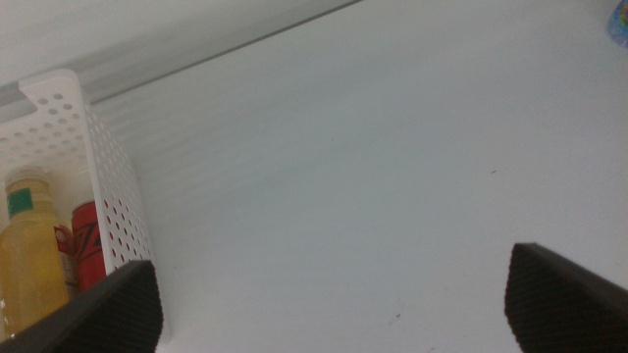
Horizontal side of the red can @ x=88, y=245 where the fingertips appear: right
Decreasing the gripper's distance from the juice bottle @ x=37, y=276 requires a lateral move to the left.
